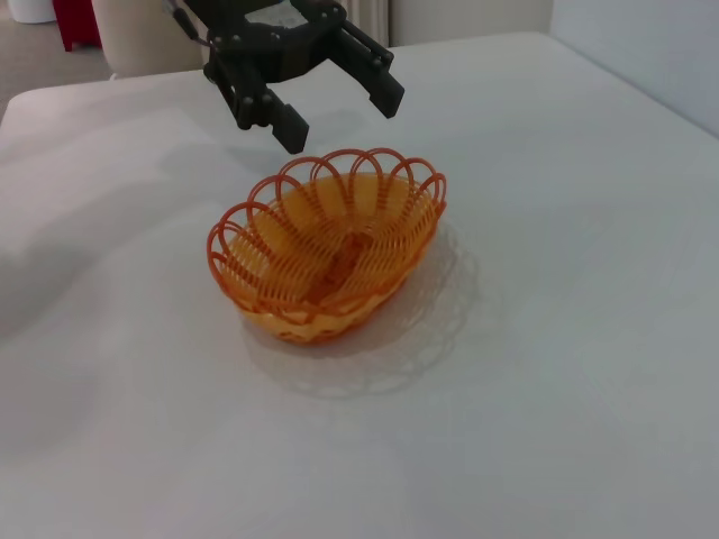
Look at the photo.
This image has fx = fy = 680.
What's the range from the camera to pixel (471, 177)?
51.2 centimetres

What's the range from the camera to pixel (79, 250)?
44.5 centimetres

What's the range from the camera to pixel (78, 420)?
32.7 centimetres

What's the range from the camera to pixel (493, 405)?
32.8 centimetres

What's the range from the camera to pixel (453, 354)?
35.7 centimetres

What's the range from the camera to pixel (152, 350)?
36.5 centimetres

